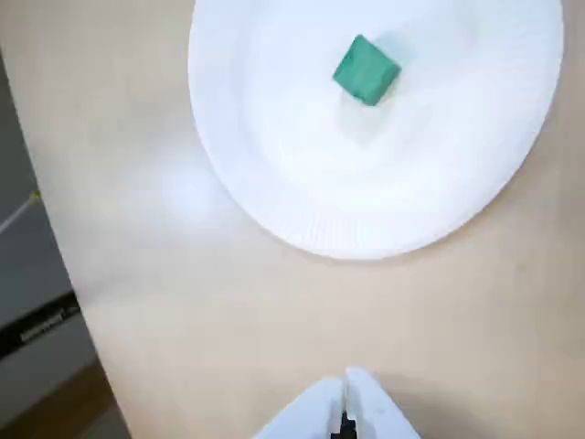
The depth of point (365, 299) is 8 inches.
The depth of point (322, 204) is 8 inches.
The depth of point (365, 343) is 9 inches.
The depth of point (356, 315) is 9 inches.
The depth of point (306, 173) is 8 inches.
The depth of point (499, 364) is 7 inches.
